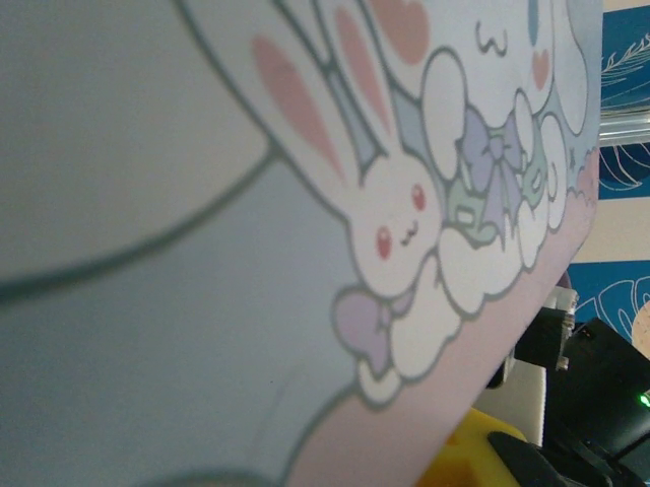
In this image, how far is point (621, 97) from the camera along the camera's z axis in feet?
2.077

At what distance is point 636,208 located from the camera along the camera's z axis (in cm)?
68.7

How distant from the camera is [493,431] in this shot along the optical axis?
63mm

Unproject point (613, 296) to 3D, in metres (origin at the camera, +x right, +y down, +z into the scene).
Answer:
(0.487, 0.094, 0.668)

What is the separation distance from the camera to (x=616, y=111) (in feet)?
2.196

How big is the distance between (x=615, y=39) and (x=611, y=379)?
50.7cm

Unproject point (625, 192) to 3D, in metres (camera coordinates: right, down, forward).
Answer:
(0.527, -0.086, 0.696)

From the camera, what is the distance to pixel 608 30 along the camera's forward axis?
49.6 cm

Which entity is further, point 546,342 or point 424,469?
point 546,342

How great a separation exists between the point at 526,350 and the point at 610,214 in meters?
0.687

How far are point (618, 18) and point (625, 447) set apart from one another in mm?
505

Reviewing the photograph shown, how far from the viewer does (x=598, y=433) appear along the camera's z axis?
20.2 centimetres

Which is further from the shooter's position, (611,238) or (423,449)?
(611,238)

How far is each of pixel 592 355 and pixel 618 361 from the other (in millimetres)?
11

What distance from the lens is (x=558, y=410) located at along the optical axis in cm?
21.0

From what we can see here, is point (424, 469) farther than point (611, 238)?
No

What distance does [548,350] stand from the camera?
15.4 centimetres

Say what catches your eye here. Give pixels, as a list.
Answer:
- pale blue tin (305, 232)
